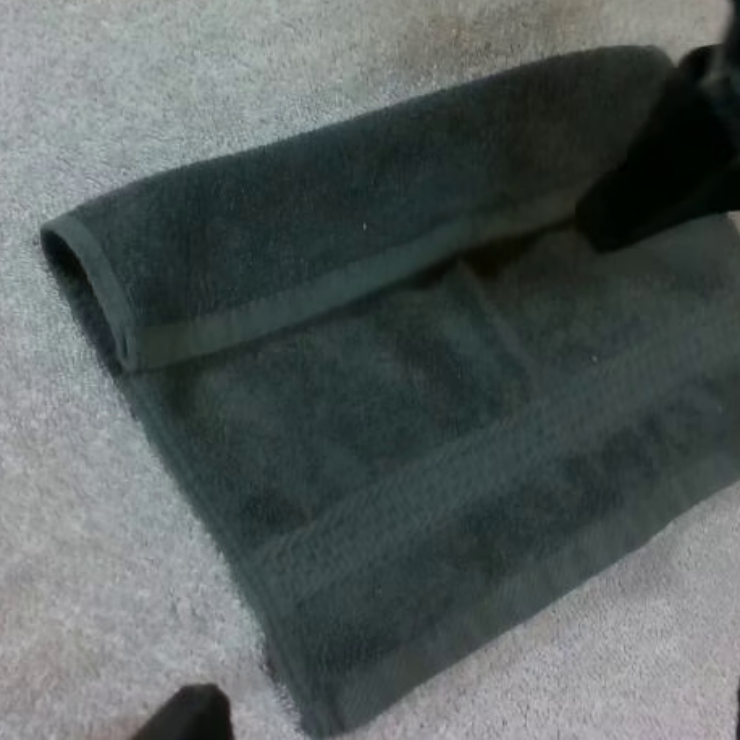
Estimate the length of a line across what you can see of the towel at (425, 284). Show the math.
Physical span ~ 18.9 cm
Opposite edges: (338, 125), (585, 579)
Span in pixels = sqrt((585 - 338)**2 + (579 - 125)**2) = 517 px
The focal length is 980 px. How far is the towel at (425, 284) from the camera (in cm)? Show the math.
Distance = focal length * physical span / span in pixels = 980 * 18.9 / 517 = 35.8 cm
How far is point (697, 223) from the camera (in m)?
0.434
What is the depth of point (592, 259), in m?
0.403
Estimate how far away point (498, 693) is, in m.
0.340
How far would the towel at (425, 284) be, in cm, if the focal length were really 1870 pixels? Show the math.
Distance = focal length * physical span / span in pixels = 1870 * 18.9 / 517 = 68.4 cm
